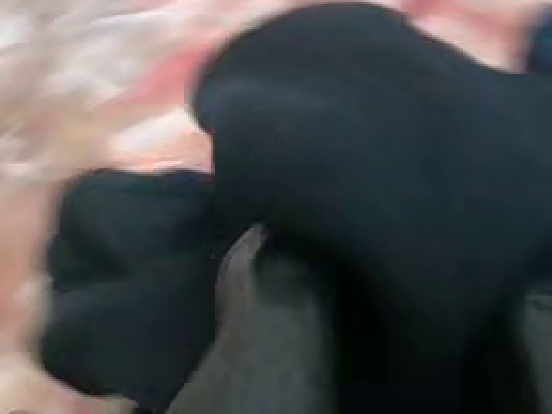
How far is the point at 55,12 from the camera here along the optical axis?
1.718 ft

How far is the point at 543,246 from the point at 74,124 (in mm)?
355

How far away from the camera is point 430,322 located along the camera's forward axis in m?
0.067

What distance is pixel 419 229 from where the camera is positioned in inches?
2.68

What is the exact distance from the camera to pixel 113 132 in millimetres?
375

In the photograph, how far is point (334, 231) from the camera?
6.9 centimetres

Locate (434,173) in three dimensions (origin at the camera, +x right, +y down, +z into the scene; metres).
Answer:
(0.015, -0.003, 0.072)

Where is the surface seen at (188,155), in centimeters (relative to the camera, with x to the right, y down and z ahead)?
(-3.6, -2.1, 33.2)

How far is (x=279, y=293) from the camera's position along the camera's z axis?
6.5 cm

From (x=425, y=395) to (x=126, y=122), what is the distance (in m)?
0.324

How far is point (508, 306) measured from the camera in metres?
0.065

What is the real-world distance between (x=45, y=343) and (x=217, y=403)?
83mm

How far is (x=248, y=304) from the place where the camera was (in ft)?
0.210

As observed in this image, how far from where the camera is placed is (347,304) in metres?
0.069

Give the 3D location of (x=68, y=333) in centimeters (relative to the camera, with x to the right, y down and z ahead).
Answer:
(-3.3, 2.1, 12.9)

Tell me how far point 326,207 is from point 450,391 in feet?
0.065

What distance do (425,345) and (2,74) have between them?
46.5cm
